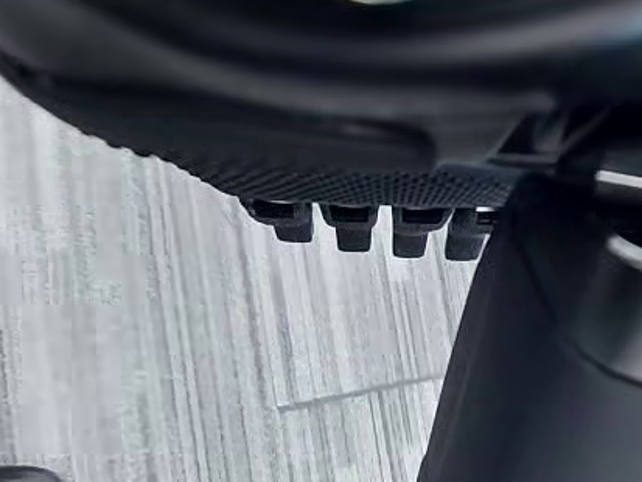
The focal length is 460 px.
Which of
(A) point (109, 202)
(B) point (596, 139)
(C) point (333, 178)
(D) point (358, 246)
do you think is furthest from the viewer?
(A) point (109, 202)

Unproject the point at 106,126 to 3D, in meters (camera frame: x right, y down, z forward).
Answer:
(-0.026, -0.014, 0.064)

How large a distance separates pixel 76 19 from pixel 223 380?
58.7cm

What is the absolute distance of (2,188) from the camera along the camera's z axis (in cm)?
58.2

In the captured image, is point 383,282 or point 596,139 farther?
point 383,282

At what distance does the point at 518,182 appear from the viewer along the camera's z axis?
5.9 cm

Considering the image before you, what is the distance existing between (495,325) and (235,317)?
0.59 m

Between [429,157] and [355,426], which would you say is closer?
[429,157]

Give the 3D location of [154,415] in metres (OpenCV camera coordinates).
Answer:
(-0.196, 0.208, 0.561)

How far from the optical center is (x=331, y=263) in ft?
2.24

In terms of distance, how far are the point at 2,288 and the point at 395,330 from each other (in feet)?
1.58

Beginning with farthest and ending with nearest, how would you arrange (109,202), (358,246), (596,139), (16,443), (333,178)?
(109,202) > (16,443) > (358,246) > (333,178) > (596,139)

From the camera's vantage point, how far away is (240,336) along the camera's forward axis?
61.5 cm

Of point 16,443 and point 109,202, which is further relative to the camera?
point 109,202

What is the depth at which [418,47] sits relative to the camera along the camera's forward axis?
1.84 inches

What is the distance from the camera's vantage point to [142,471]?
0.54 m

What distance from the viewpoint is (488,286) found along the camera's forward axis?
0.06 m

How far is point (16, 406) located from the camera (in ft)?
1.72

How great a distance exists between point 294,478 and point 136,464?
0.19 metres

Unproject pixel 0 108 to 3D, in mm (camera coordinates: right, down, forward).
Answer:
(-357, -145, 606)

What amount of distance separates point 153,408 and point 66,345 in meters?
0.12

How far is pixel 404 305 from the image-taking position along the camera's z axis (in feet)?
2.33

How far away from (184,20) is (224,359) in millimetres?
589
